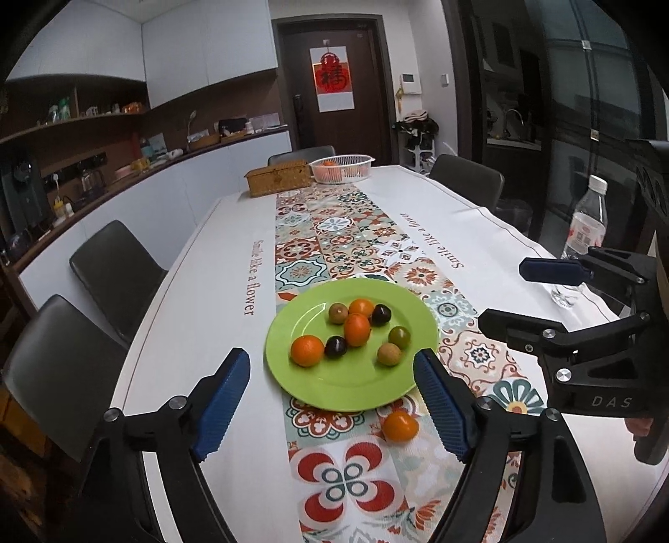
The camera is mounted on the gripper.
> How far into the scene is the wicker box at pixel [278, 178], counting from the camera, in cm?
92 cm.
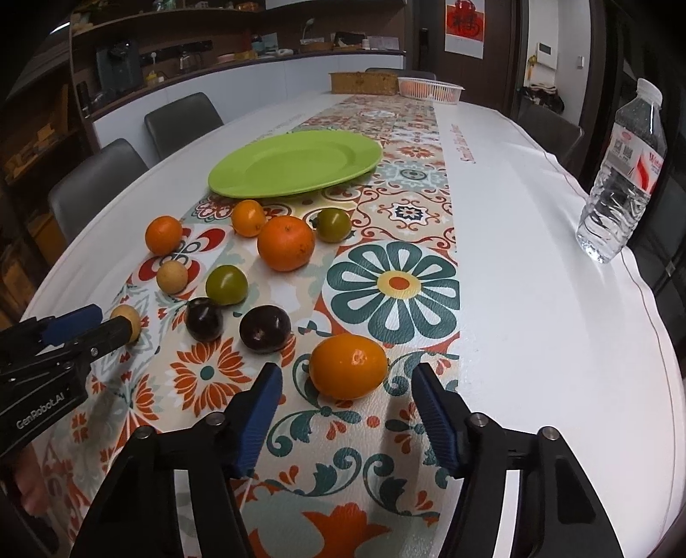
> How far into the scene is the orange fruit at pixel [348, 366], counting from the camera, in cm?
11 cm.
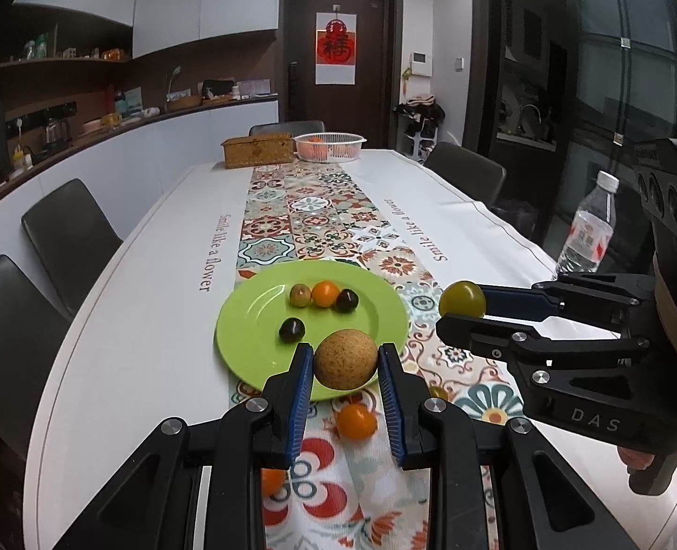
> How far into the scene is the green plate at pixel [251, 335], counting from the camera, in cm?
31 cm.
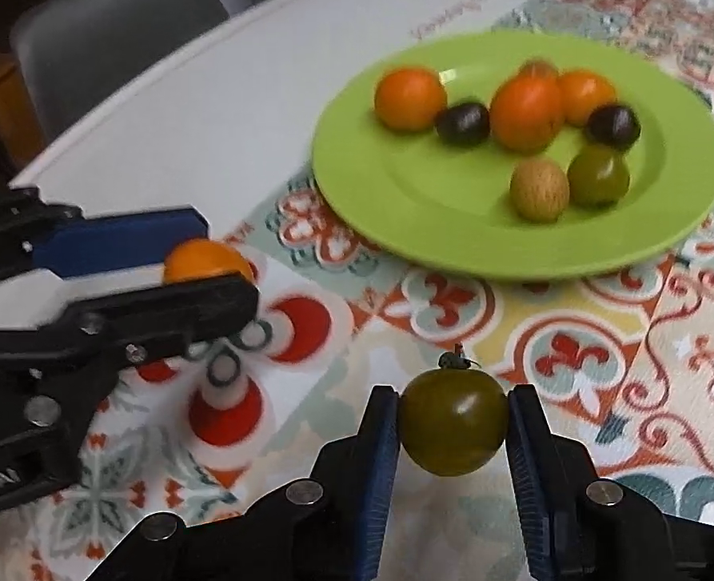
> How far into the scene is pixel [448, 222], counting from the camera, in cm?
20 cm.
